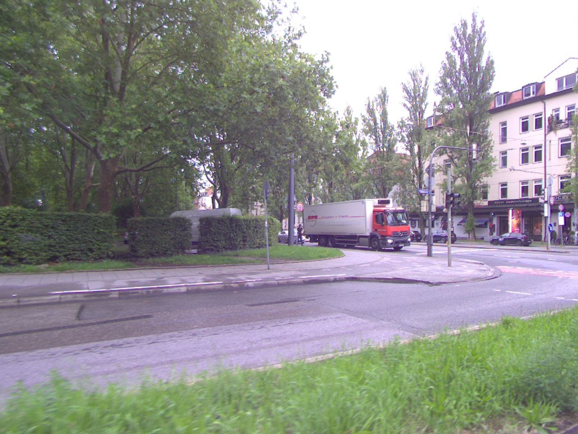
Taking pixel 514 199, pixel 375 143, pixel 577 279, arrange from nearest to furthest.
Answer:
1. pixel 577 279
2. pixel 514 199
3. pixel 375 143

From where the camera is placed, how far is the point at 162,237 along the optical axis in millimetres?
15521

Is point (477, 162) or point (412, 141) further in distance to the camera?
point (412, 141)

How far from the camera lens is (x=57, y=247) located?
1225cm

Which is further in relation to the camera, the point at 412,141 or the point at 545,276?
the point at 412,141

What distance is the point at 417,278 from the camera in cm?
1086

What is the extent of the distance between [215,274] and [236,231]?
26.9 ft

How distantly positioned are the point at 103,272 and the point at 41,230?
2643mm

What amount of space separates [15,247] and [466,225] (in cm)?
5045

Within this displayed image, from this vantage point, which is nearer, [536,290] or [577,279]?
[536,290]

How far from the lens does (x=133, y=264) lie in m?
12.5

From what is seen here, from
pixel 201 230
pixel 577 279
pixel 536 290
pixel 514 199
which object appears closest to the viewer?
pixel 536 290

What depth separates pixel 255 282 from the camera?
10234mm

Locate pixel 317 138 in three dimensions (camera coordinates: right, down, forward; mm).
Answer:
(987, -2646, 13470)

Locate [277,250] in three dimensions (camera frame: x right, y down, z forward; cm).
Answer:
(-52, 144, 1711)

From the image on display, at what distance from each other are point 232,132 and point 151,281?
6.52 m

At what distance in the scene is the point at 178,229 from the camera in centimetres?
1695

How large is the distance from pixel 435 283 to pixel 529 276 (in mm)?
3838

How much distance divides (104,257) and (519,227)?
53.8 m

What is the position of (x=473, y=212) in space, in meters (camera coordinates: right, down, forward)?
(27.71, -0.65, 56.96)

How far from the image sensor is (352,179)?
7035 centimetres

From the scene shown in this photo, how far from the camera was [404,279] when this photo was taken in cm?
1101

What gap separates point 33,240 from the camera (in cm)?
1170
